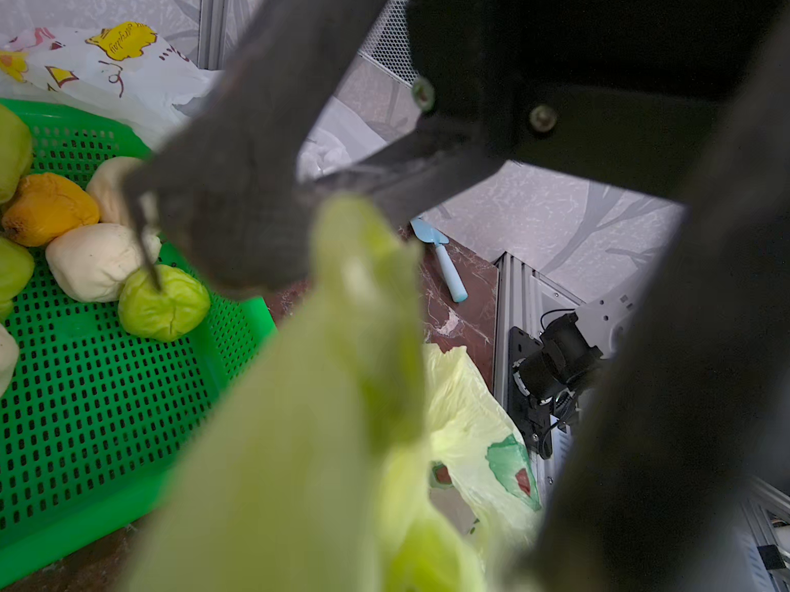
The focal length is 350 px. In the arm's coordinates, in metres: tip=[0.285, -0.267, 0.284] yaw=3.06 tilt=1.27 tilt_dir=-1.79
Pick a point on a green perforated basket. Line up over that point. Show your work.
Green perforated basket: at (84, 430)
Spot straight below the gripper: (249, 584)
Offset right in the picture: about -0.155 m
Offset up in the picture: about 0.085 m
Picture right, in the arm's axes = (cos(yaw), sin(yaw)) = (cos(3.06), sin(3.06)) = (-0.997, 0.082)
Picture up, in the arm's axes = (-sin(yaw), cos(yaw)) = (-0.082, -0.997)
Move = offset right * picture right + offset up * picture up = -0.155 * (-0.997, 0.082) + 0.085 * (-0.082, -0.997) = (0.148, -0.097) m
Goal = tip + move = (0.285, -0.267) + (0.148, -0.097) = (0.433, -0.364) m
Length of the move = sqrt(0.148^2 + (-0.097)^2) = 0.177 m
Lined up to begin with (within 0.02 m)? 0.177 >= 0.02, so no
